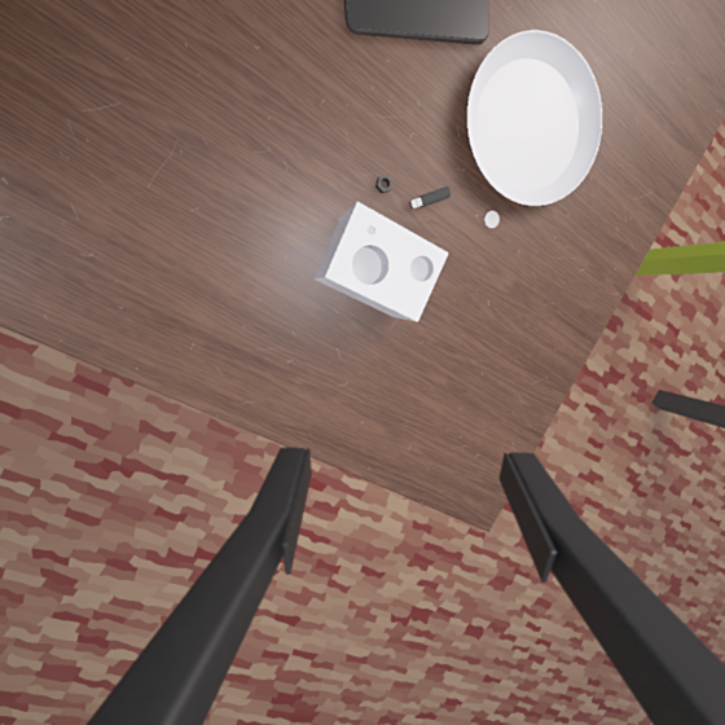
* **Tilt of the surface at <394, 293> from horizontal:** 0 deg
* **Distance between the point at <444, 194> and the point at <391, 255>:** 0.127 metres
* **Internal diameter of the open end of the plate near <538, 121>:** 0.178 metres
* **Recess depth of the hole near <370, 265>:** 0.024 metres
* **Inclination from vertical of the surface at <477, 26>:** 90 deg
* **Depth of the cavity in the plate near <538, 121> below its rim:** 0.015 metres
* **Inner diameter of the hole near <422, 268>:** 0.026 metres
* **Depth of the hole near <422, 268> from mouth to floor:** 0.013 metres
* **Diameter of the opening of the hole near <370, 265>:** 0.037 metres
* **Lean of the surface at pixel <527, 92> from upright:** 90 deg
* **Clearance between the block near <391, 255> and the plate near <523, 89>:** 0.113 metres
